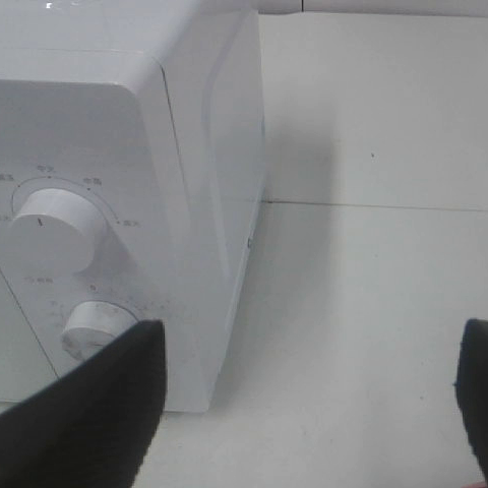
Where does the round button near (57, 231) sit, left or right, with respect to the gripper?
left
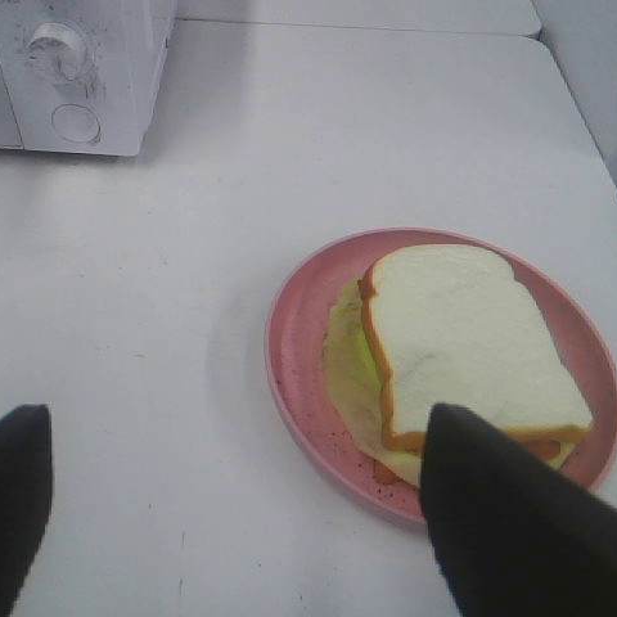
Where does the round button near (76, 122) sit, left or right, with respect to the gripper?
left
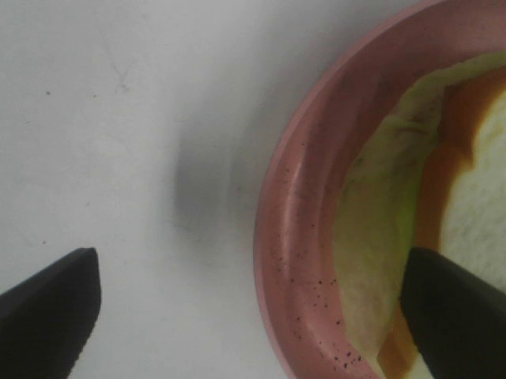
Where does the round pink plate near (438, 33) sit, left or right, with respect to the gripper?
right
